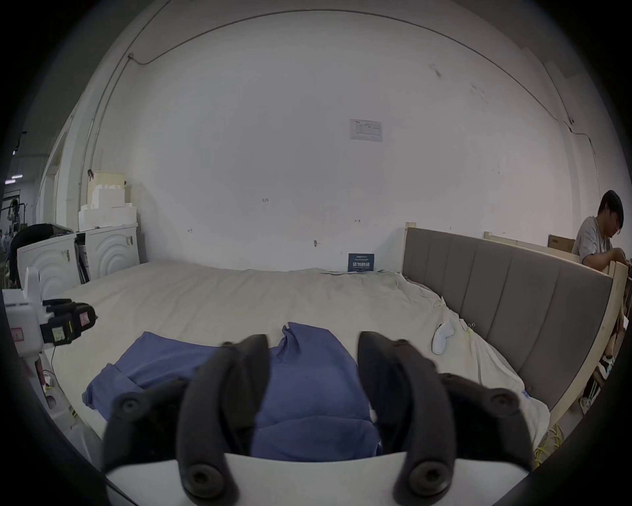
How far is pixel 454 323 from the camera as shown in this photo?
0.47 metres

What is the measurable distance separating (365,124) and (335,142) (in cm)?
25.7

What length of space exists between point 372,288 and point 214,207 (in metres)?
1.18

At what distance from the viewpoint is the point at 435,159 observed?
106.8 centimetres

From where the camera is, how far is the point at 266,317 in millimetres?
608

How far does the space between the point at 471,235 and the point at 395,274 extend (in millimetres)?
817

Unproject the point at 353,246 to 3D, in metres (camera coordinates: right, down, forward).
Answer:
(0.244, -0.050, 1.220)

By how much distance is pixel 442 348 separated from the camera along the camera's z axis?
0.40 metres

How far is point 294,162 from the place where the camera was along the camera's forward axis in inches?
44.46

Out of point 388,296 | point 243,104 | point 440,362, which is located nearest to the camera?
point 440,362

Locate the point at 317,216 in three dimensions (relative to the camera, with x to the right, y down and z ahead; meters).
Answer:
(0.005, -0.242, 1.193)

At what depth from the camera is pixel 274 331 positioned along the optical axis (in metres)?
0.53

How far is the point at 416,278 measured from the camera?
2.957 ft

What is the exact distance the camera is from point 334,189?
1158 mm

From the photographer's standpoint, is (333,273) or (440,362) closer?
(440,362)

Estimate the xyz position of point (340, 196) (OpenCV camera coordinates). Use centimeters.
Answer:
(15.4, -37.1, 116.5)

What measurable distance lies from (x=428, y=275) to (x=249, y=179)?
3.990ft

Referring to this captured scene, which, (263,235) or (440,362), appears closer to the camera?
(440,362)

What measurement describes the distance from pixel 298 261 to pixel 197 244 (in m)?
0.80

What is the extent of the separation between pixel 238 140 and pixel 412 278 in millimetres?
1447

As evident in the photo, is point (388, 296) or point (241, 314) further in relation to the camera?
point (388, 296)

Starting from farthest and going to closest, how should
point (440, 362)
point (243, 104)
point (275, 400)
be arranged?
point (243, 104) → point (440, 362) → point (275, 400)

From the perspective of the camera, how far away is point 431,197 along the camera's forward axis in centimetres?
113.1
